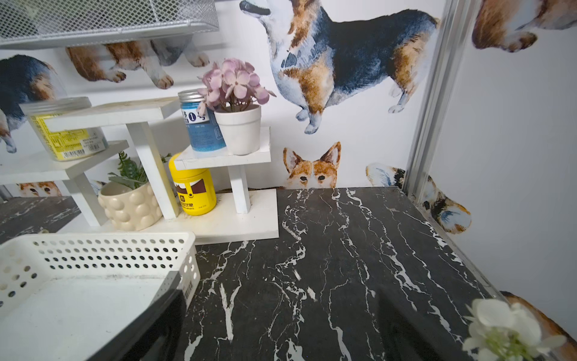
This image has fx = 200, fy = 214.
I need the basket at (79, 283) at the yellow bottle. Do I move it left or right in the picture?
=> right
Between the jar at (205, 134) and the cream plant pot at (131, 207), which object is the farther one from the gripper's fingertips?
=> the cream plant pot
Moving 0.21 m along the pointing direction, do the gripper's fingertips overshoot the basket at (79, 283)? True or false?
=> true
